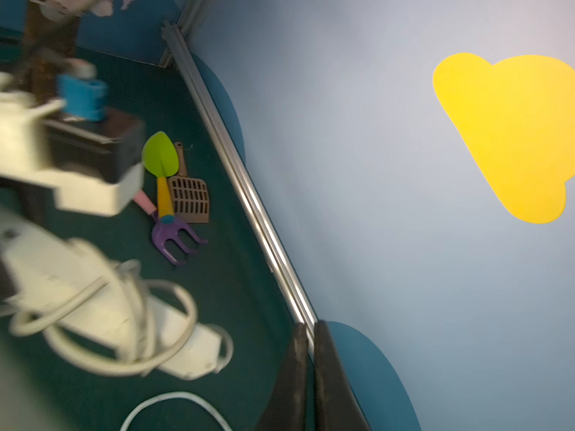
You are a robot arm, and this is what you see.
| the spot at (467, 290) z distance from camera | 37.9 cm |
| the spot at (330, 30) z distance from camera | 43.4 cm |
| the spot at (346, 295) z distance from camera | 52.5 cm |
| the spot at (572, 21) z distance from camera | 25.5 cm |
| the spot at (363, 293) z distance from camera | 49.7 cm |
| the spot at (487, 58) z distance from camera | 30.9 cm |
